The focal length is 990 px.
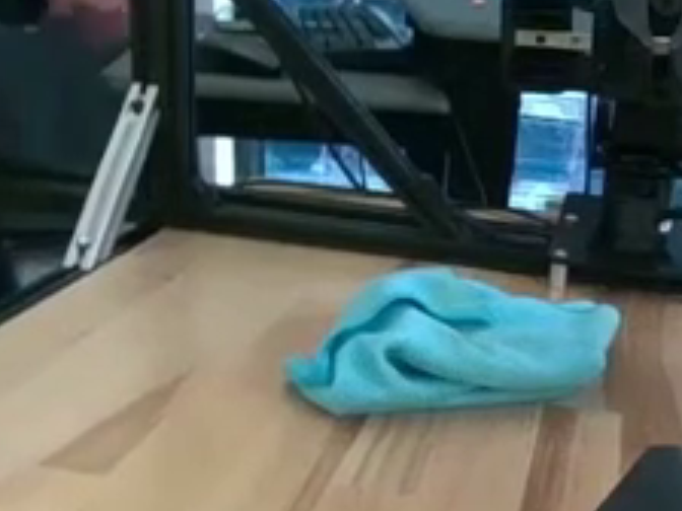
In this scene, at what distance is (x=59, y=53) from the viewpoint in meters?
0.874

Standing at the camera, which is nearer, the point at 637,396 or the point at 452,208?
the point at 637,396

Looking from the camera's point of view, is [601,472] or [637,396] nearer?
[601,472]

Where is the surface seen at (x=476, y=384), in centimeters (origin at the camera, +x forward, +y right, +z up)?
(52.6, 7.2, -6.9)

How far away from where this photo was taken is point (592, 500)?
17.50 inches

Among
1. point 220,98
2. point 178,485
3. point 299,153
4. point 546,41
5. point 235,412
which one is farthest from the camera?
point 220,98

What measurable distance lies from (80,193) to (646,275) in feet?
1.492

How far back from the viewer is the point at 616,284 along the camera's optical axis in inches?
28.93

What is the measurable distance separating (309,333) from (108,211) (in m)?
0.205

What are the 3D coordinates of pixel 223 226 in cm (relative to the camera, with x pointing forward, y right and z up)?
(82.3, -8.5, 2.1)

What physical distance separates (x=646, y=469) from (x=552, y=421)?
1.445ft

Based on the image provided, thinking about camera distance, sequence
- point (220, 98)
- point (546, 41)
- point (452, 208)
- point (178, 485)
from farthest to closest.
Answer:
point (220, 98) → point (452, 208) → point (546, 41) → point (178, 485)

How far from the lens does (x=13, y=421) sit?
20.39 inches

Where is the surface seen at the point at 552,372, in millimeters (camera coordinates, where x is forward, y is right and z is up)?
(527, 114, -64)

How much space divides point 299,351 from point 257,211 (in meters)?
0.240

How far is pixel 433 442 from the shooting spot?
49.7 cm

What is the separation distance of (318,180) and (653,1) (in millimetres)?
399

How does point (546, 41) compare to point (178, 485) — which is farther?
point (546, 41)

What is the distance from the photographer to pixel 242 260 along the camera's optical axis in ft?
2.501

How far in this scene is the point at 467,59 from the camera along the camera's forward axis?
1.129 meters

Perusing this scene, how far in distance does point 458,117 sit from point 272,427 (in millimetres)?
693

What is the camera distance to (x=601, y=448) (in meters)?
0.492

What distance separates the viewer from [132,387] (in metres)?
0.556
